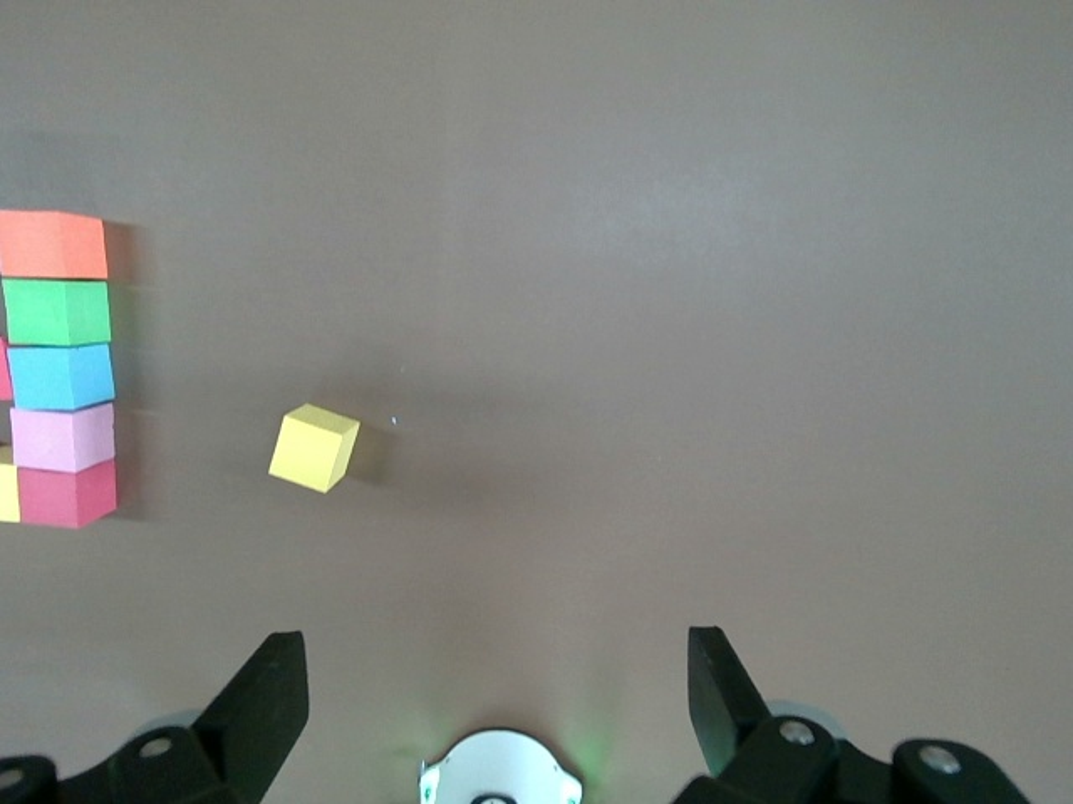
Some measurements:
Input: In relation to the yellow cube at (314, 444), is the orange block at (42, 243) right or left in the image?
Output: left
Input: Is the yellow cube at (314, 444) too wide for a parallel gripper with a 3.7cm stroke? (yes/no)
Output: yes
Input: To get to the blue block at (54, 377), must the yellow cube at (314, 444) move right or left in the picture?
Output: left
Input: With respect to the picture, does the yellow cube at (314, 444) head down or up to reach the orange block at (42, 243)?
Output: up
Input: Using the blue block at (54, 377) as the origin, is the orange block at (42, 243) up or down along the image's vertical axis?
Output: up
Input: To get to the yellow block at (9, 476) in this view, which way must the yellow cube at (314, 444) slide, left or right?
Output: left
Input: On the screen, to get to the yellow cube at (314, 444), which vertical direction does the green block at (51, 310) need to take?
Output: down
